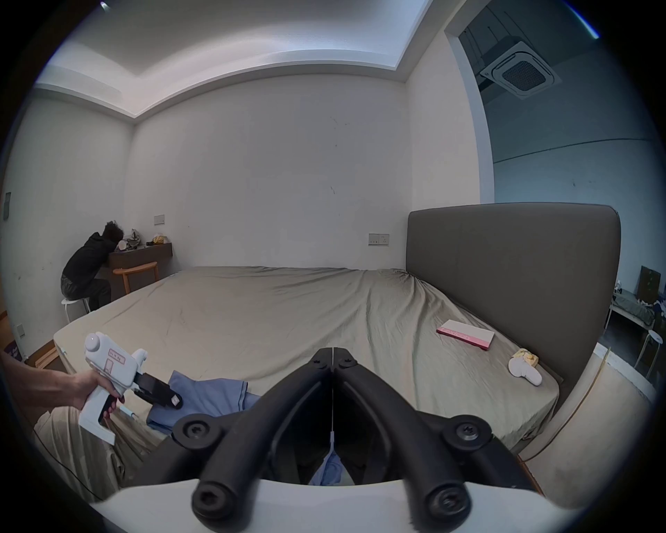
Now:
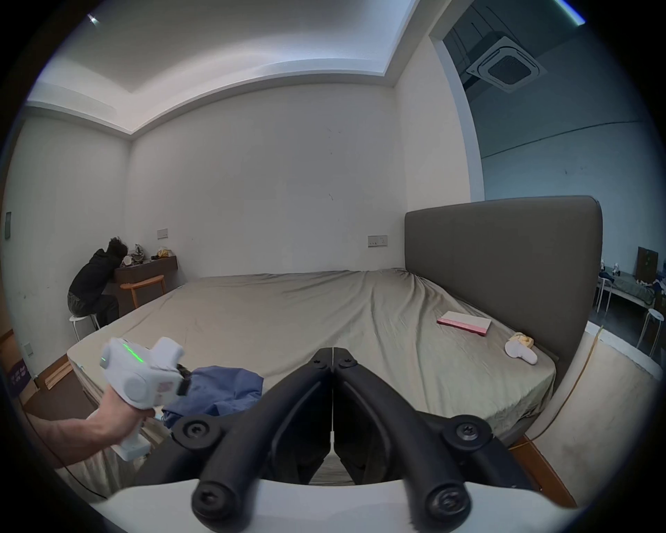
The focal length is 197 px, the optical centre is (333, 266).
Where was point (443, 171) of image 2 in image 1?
[452, 171]
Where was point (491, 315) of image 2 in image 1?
[494, 328]
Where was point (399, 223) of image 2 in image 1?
[402, 223]
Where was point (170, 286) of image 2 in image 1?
[163, 273]
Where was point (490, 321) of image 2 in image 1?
[493, 333]
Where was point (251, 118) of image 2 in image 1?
[256, 106]
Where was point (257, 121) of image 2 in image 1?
[262, 109]
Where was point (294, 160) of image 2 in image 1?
[298, 151]
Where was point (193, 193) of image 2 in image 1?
[193, 179]
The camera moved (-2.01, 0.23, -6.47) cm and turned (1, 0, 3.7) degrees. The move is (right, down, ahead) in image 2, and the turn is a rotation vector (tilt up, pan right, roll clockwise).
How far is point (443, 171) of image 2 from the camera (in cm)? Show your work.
Match in image 1: (452, 171)
Lens distortion: too large to triangulate
Depth ≈ 101.8 cm
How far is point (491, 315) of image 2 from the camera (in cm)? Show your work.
Match in image 1: (494, 328)
Lens distortion: too large to triangulate
Depth ≈ 65.9 cm
